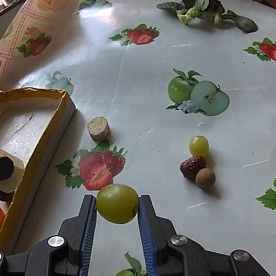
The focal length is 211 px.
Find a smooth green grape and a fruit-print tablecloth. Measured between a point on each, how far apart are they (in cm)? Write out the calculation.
Smooth green grape: at (117, 203), depth: about 11.3 cm
Fruit-print tablecloth: at (229, 49), depth: about 29.9 cm
Gap in the image plane: about 28.4 cm
Depth gap = 29.9 - 11.3 = 18.6 cm
Distance = sqrt(gap in the image plane^2 + depth gap^2) = sqrt(28.4^2 + 18.6^2) = 33.9 cm
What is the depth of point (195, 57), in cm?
30.7
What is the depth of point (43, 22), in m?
0.451
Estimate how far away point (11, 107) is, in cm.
38.6
